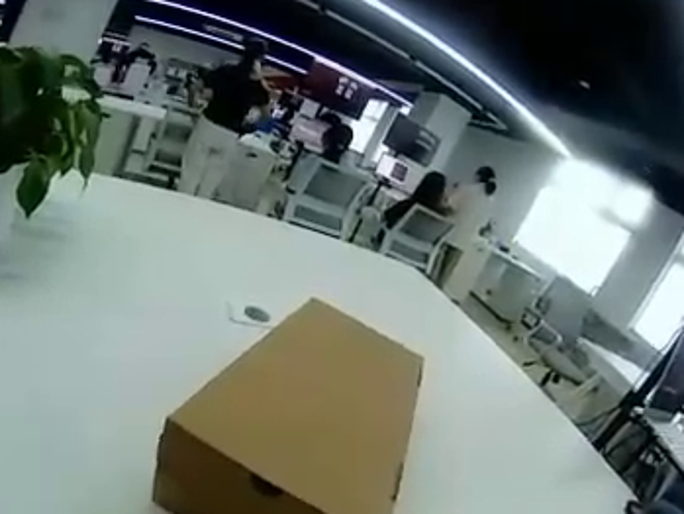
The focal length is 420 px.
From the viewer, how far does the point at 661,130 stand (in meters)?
3.015

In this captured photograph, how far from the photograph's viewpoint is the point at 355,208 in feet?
10.292

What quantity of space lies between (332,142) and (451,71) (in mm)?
2938

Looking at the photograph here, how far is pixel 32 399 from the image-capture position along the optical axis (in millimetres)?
274

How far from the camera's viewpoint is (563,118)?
167.93 inches

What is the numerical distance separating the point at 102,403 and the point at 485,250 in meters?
3.952

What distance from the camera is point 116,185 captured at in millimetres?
888

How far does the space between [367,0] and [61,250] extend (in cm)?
399.6

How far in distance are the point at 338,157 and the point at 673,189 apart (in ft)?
12.572

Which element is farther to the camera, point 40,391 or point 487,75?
point 487,75

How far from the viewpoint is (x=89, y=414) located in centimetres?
29.4

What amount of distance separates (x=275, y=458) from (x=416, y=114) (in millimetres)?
5958

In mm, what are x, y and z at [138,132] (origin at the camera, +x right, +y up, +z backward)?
(-1625, 1091, -2979)

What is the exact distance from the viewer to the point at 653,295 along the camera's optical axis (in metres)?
3.635

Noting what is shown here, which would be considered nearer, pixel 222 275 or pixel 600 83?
pixel 222 275

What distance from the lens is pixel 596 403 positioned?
192.5cm

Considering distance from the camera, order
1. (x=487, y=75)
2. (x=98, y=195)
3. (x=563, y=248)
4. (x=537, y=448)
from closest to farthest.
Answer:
(x=537, y=448), (x=98, y=195), (x=487, y=75), (x=563, y=248)

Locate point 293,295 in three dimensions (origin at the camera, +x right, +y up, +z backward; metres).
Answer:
(-0.086, -0.066, -0.723)

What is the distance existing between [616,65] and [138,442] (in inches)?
159.01

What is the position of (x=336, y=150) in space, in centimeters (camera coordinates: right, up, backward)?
(-4.4, 75.0, -282.2)

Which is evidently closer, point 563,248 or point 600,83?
point 600,83

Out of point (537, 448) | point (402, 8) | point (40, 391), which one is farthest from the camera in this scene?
point (402, 8)

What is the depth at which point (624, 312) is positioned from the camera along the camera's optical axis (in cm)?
384.8
